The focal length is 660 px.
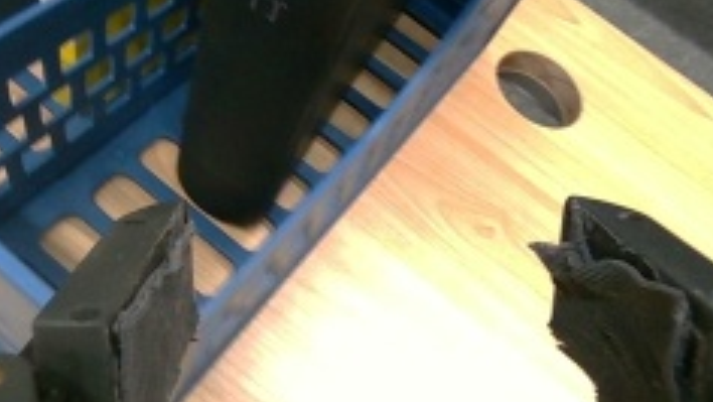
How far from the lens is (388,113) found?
172 mm

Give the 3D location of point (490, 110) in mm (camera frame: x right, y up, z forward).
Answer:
(64, 44, 321)

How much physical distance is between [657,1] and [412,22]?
1608mm

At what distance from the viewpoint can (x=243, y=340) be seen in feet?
0.743

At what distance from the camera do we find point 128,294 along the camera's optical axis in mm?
73

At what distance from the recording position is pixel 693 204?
33.5 centimetres

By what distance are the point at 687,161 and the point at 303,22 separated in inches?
10.59

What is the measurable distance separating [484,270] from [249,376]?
4.25 inches

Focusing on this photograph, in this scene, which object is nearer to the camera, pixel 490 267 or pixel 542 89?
pixel 490 267

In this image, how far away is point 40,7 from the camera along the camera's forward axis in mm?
158

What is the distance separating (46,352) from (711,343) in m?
0.069

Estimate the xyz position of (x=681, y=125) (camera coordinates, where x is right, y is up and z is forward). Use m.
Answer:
(0.175, 0.041, 0.363)

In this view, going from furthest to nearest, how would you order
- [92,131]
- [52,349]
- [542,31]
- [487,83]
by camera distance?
[542,31], [487,83], [92,131], [52,349]

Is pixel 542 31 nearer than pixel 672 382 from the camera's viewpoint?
No

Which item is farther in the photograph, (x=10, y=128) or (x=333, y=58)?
(x=10, y=128)

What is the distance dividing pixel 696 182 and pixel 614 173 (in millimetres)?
50

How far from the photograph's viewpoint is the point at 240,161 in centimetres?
20.9

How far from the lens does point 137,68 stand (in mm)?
220

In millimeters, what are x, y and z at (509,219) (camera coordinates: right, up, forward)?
(66, -8, 292)

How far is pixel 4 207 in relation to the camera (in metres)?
0.210

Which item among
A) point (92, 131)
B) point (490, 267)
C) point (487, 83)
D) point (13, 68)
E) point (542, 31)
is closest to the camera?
point (13, 68)

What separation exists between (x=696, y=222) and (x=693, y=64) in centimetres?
147.3

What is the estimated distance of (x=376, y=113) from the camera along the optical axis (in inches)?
11.32
